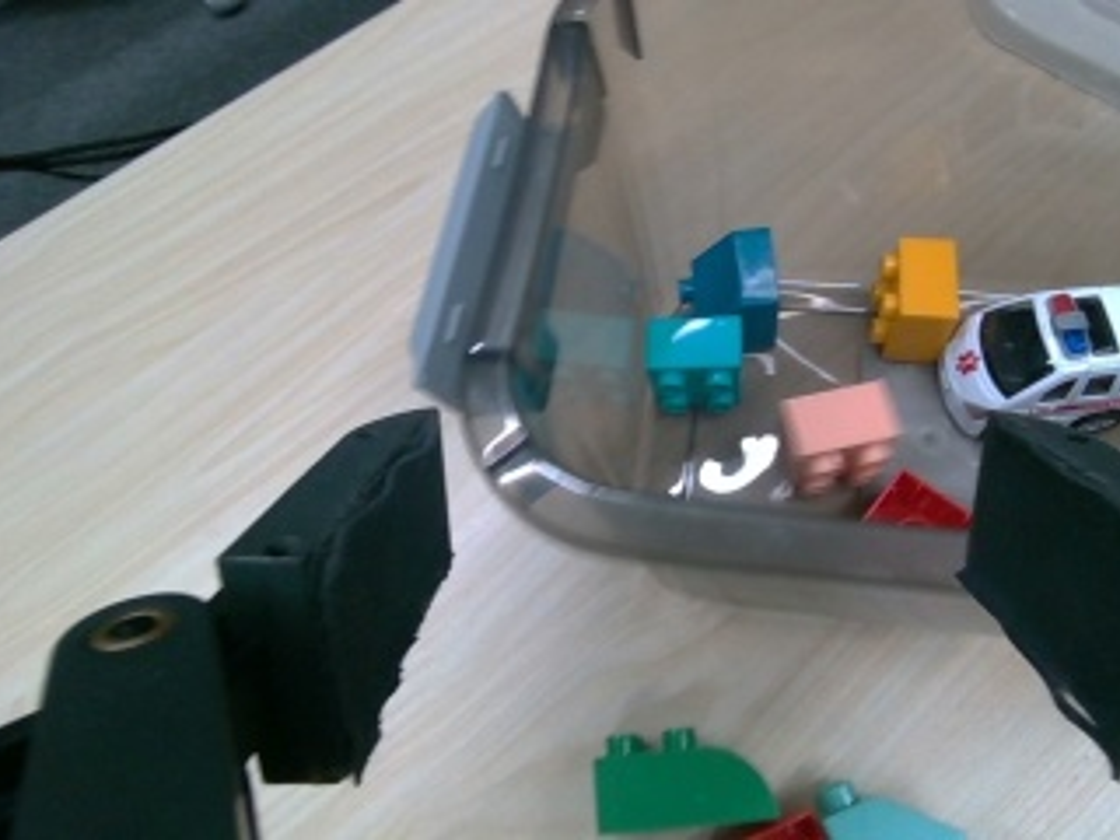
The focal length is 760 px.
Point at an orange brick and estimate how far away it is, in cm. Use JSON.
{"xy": [922, 295], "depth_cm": 25.3}
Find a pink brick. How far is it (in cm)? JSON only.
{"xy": [838, 435], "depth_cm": 22.9}
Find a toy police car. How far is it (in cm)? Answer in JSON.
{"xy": [1062, 351], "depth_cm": 23.1}
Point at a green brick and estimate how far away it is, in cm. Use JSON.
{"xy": [684, 789], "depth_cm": 20.1}
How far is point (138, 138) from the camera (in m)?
1.290
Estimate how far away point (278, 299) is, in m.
0.323
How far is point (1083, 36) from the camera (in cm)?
33.5
